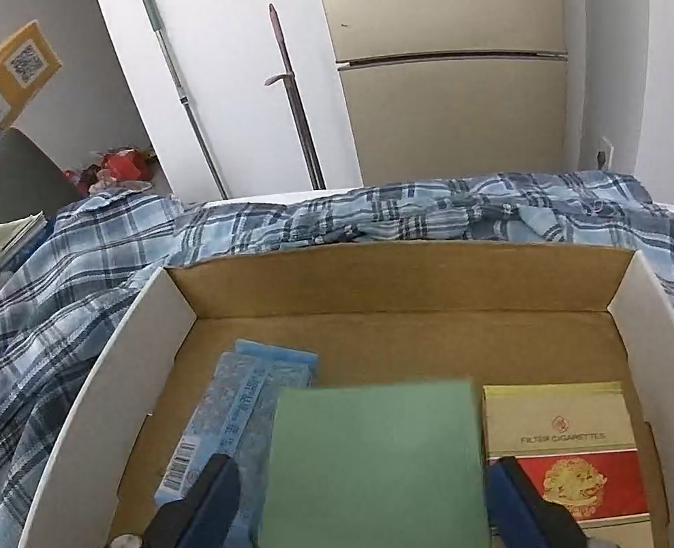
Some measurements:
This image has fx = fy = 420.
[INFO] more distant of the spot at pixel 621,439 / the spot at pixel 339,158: The spot at pixel 339,158
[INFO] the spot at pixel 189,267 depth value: 21.1 cm
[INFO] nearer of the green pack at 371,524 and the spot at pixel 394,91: The green pack at 371,524
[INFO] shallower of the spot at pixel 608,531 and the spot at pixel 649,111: The spot at pixel 608,531
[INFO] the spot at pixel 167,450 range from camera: 16.6 cm
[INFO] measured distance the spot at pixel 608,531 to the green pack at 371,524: 7.3 cm
